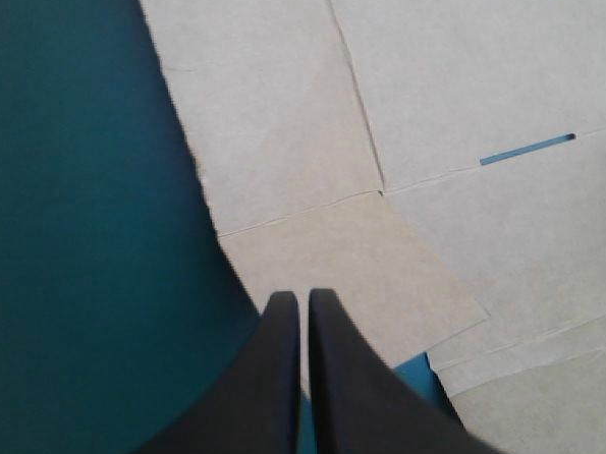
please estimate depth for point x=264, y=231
11 in
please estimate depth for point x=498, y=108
11 in
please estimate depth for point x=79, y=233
10 in
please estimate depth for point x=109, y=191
10 in
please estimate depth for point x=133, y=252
11 in
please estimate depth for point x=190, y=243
11 in
